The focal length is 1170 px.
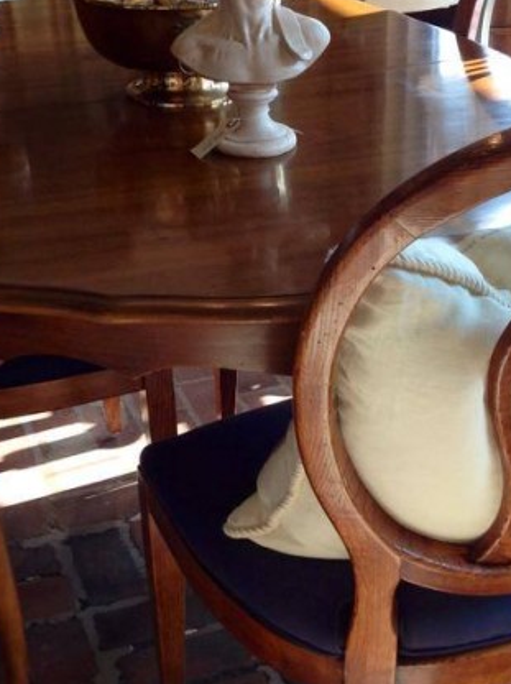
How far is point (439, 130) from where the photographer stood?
154cm

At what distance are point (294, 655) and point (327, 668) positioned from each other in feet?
0.12

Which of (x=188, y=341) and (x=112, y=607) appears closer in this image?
(x=188, y=341)

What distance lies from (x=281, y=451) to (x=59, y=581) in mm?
1016

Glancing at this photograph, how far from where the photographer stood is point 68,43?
6.73 ft

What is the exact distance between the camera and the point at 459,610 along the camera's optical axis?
1.17 metres

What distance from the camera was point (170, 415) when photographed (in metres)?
2.02

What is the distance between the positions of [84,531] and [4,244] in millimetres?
995

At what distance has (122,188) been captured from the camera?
4.64 ft

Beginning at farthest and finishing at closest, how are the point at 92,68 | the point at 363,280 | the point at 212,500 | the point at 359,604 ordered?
1. the point at 92,68
2. the point at 212,500
3. the point at 359,604
4. the point at 363,280

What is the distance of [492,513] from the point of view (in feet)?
3.58

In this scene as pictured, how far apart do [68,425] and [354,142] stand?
121 centimetres

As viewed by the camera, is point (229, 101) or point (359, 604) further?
point (229, 101)

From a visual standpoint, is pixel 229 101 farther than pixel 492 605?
Yes

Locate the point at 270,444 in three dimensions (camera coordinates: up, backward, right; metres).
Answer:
(-0.13, -1.43, 0.02)

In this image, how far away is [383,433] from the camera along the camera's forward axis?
39.5 inches

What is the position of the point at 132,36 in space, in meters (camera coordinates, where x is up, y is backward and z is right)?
(0.41, -1.60, -0.17)

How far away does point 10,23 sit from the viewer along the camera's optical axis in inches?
86.0

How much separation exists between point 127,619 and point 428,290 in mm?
1158

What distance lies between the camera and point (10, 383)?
170cm

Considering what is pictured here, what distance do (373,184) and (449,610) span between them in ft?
1.66

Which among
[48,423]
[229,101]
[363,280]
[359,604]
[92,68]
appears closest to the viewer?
[363,280]

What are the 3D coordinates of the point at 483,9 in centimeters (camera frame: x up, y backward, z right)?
(63, -222, 43)
